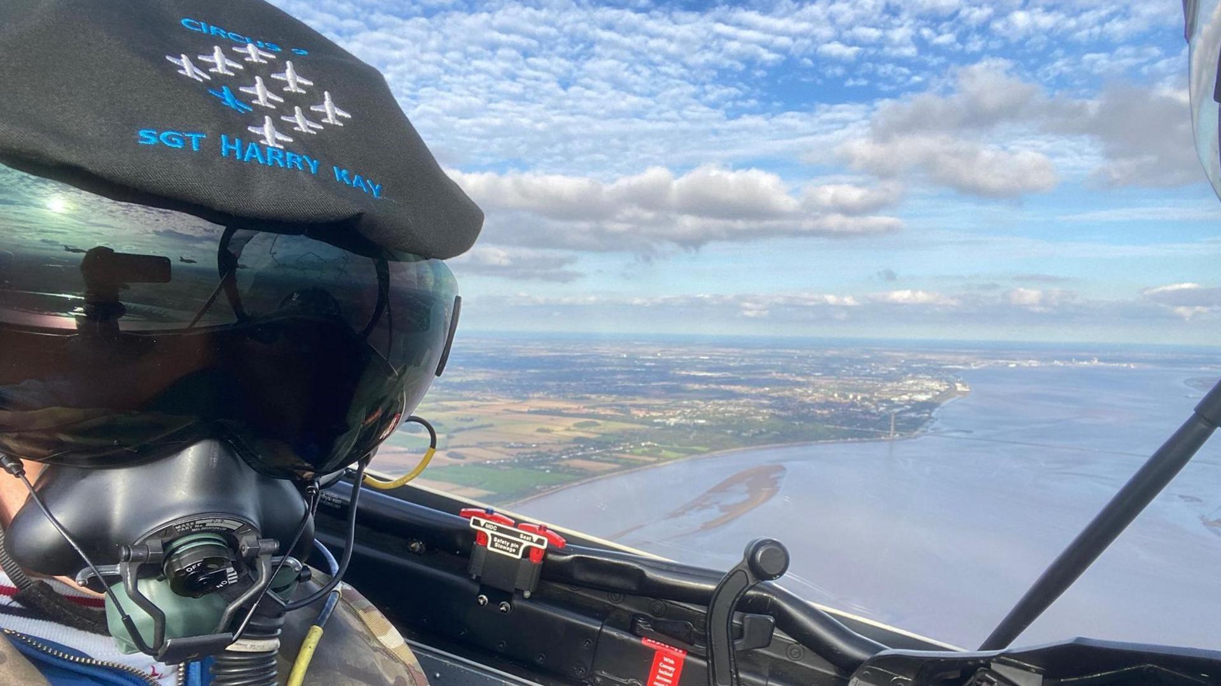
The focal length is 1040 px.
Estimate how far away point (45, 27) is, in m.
0.461
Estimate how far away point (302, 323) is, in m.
0.542
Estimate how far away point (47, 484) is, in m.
0.528
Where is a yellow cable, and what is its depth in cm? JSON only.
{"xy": [402, 479], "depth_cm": 76.7}
